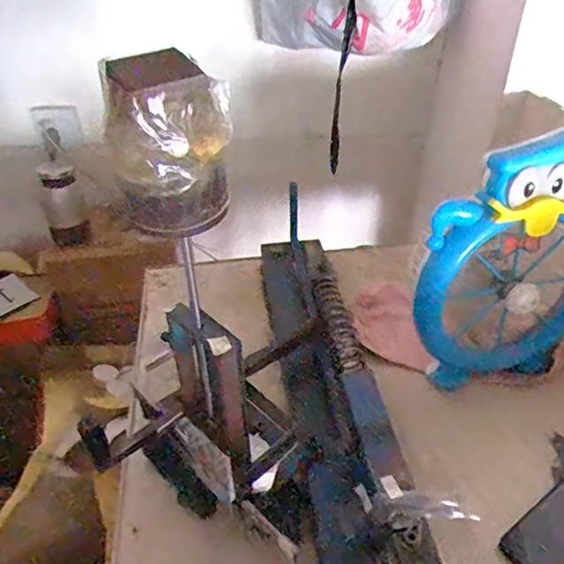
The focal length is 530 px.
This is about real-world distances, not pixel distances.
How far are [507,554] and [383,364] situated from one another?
0.251 m

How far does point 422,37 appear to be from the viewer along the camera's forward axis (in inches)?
36.04

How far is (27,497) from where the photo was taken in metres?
0.614

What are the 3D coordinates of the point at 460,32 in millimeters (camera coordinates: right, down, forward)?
(323, -452, 962)

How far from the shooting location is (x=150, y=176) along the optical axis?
264 millimetres

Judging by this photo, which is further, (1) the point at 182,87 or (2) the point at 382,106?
(2) the point at 382,106

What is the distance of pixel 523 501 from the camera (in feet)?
1.807

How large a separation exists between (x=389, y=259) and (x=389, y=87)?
0.363m

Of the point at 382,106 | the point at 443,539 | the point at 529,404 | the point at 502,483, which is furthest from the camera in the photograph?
the point at 382,106

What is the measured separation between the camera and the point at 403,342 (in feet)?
2.391

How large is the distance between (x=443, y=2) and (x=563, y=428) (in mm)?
686

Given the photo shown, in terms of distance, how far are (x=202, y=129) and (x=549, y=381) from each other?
1.935 ft

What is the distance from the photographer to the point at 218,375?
0.431 metres

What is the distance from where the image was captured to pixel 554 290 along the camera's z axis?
2.296 feet

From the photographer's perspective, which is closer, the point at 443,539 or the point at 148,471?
the point at 443,539

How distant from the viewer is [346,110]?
3.335ft

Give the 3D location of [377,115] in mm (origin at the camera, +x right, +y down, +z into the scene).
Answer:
(189, -332, 1060)

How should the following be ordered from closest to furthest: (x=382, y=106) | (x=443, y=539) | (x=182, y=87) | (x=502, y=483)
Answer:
(x=182, y=87), (x=443, y=539), (x=502, y=483), (x=382, y=106)

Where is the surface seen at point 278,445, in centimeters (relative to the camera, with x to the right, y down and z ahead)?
(-0.4, 14.7, 47.8)

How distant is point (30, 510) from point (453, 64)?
39.83 inches

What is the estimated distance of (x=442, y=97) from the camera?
3.543 ft

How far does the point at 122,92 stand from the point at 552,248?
53.1 cm

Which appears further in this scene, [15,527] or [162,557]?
[15,527]
